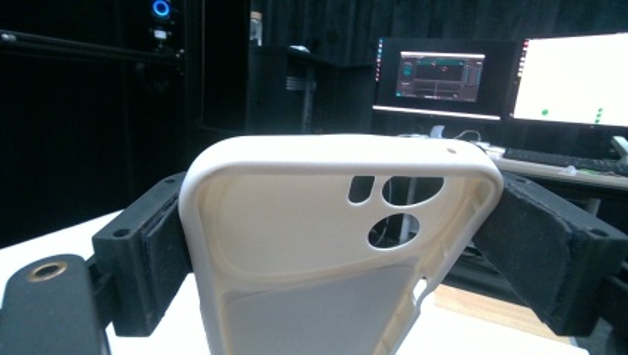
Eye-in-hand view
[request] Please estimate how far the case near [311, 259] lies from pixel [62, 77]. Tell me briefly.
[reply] Approximately 1.45 m.
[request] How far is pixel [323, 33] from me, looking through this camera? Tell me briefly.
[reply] Somewhere near 2.18 m.
